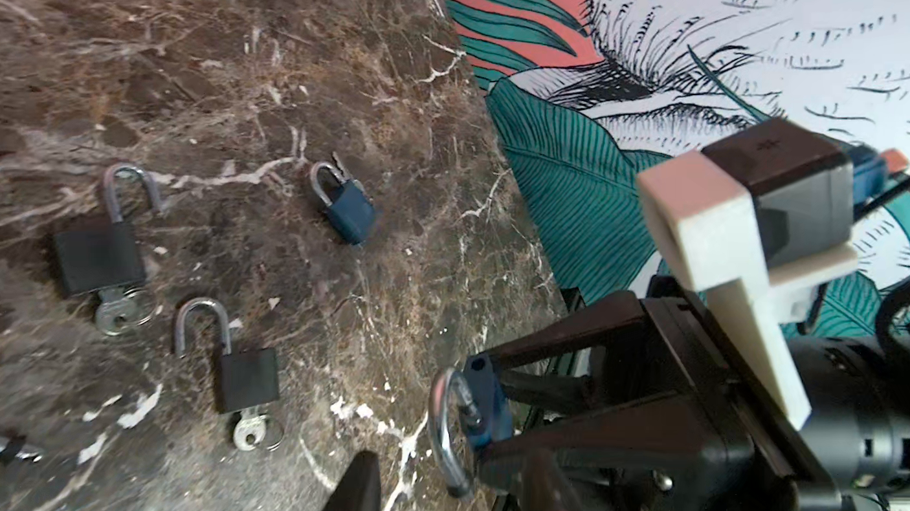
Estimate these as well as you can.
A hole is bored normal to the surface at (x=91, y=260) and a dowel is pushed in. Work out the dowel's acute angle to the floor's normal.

About 3 degrees

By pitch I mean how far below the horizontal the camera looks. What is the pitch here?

About 31 degrees

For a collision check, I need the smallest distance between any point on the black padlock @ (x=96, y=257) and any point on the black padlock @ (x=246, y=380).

About 0.9 inches

